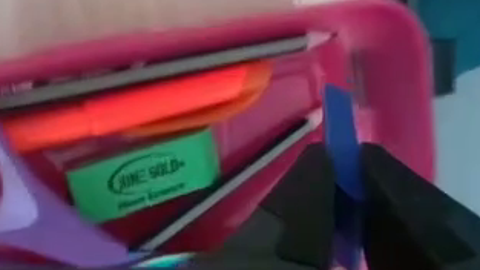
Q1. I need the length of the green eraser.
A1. 47 millimeters

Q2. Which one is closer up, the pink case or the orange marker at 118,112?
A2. the orange marker

